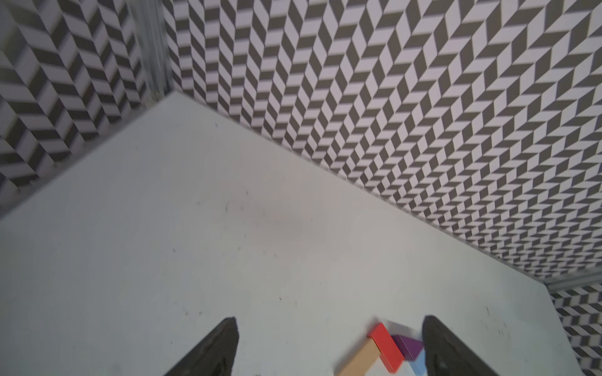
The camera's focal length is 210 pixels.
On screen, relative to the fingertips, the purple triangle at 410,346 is lower.
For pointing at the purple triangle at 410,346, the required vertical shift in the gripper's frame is down.
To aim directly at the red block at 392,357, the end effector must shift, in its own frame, down.
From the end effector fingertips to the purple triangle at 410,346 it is 330 millimetres.
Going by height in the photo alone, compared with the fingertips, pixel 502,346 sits lower.
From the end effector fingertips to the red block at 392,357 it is 314 millimetres.
